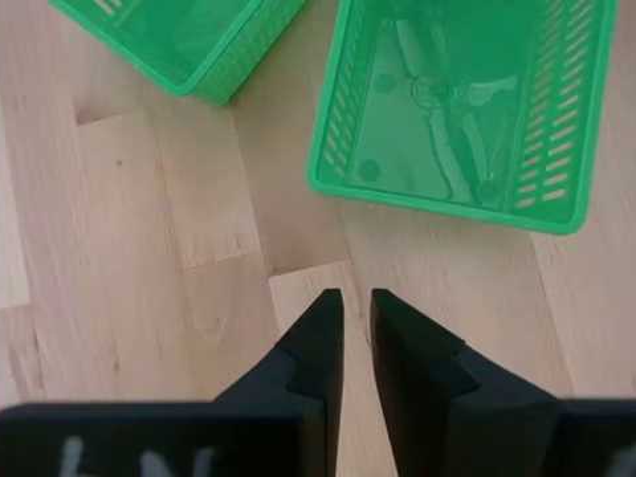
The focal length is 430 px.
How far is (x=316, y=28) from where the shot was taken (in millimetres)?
243

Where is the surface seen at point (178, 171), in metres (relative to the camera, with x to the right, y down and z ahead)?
(-0.080, -0.038, 0.244)

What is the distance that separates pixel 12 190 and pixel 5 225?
2.1cm

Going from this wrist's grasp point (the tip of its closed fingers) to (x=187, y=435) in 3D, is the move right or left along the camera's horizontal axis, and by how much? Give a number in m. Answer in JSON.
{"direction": "left", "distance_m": 0.022}

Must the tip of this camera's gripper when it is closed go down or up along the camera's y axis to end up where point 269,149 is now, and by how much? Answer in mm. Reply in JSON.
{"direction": "up", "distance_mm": 68}

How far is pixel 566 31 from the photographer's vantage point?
0.686 ft

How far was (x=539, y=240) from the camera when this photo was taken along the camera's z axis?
0.221 metres

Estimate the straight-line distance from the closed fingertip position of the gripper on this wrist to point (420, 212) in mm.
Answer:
131

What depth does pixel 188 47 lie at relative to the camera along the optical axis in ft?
0.819

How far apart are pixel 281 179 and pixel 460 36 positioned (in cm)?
12.7

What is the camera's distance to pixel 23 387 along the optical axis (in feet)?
0.794

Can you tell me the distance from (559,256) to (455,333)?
0.068 m

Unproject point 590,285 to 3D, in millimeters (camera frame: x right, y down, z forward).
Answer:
(141, 24, 217)

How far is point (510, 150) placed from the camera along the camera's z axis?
226 millimetres

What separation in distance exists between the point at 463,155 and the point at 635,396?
150 millimetres

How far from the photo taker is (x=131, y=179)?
24.6 cm

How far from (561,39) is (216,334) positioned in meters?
0.236

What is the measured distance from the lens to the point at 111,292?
24.2 centimetres

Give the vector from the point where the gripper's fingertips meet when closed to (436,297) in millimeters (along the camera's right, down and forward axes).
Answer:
(51, 13, 116)

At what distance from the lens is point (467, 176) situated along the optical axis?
0.228 m

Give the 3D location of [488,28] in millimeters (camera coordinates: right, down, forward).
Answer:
(94, -116, 233)
